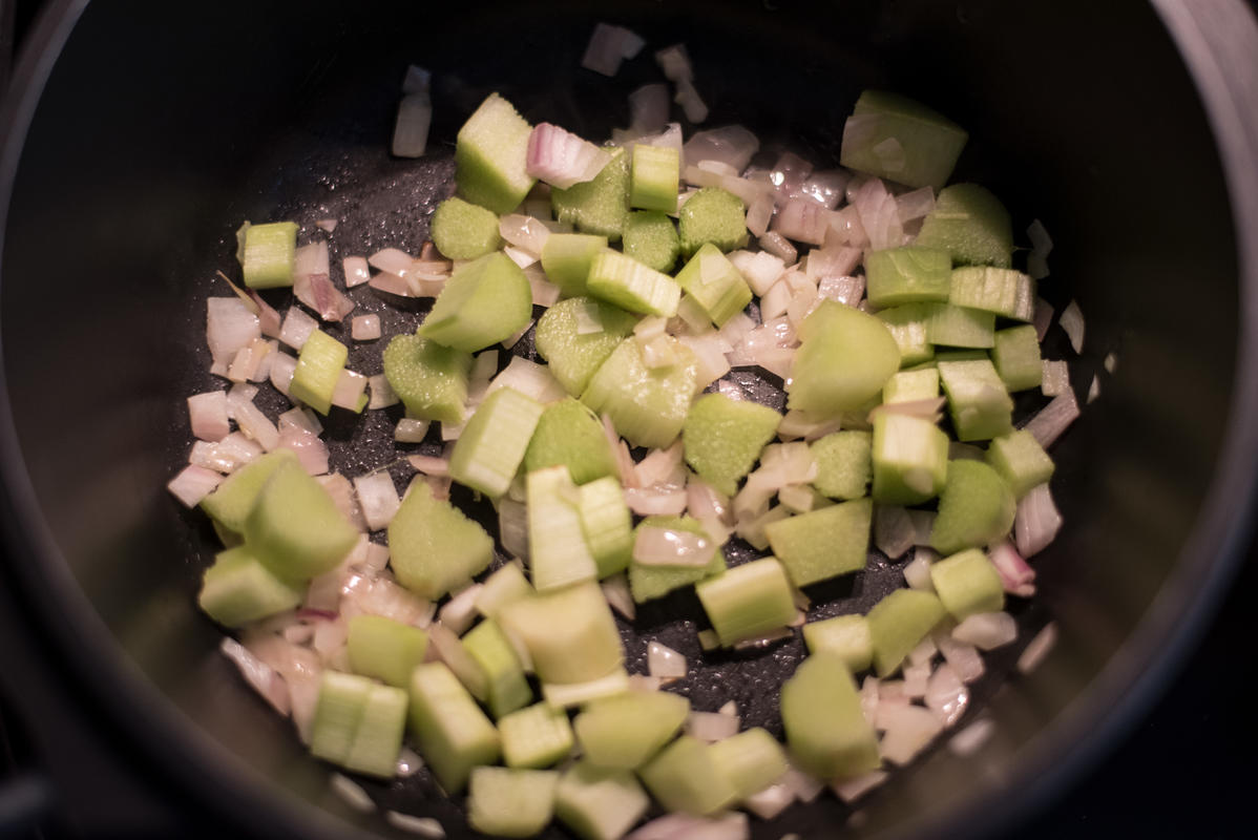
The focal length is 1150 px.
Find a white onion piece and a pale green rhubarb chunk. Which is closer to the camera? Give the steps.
White onion piece: at (563, 158), depth ≈ 21.1 cm
Pale green rhubarb chunk: at (826, 720), depth ≈ 18.3 cm
Depths: 18.3 < 21.1
Closer: pale green rhubarb chunk
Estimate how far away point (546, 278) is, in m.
0.21
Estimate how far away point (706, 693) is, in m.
0.20
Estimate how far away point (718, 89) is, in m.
0.22
